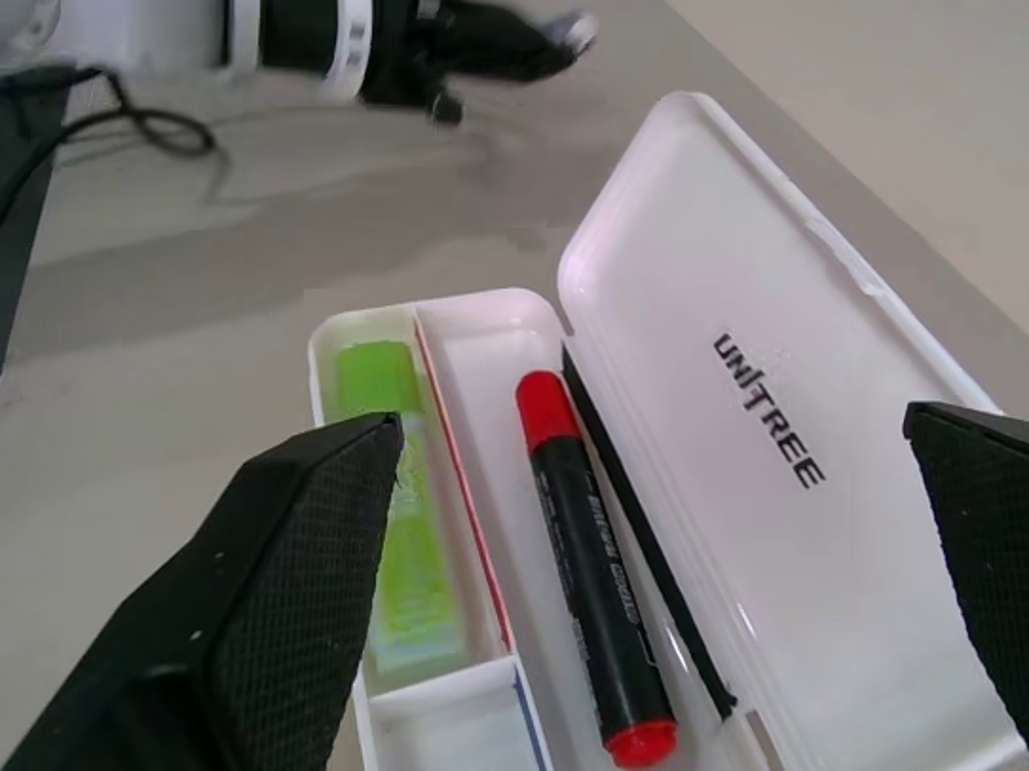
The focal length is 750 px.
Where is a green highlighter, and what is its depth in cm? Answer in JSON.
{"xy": [414, 637], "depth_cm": 20.0}
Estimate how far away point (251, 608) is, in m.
0.060
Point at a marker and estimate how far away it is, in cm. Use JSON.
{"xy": [635, 713], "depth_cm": 18.2}
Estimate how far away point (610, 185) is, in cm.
27.2
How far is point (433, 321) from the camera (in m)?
0.281
